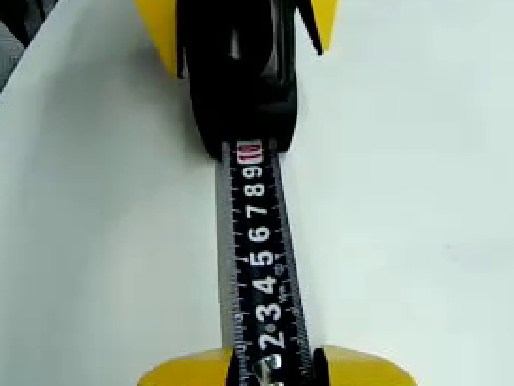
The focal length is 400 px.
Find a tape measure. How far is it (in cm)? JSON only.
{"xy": [273, 354], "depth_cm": 11.6}
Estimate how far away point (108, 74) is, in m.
0.23
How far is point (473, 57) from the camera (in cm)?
23.0
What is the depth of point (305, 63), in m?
0.23
